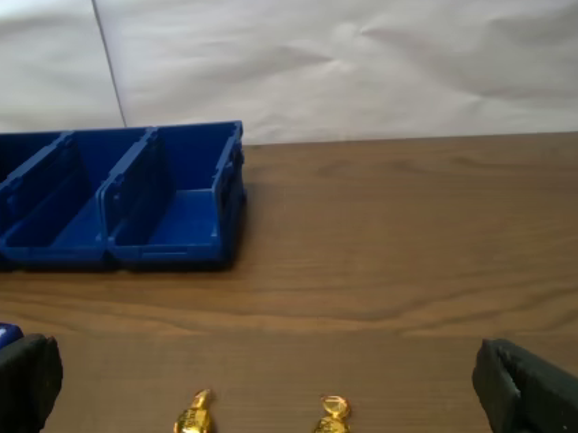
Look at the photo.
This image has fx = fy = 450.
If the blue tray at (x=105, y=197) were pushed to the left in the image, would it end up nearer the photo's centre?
no
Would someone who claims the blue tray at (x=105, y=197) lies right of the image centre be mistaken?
yes
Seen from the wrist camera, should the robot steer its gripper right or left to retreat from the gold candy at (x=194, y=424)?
right
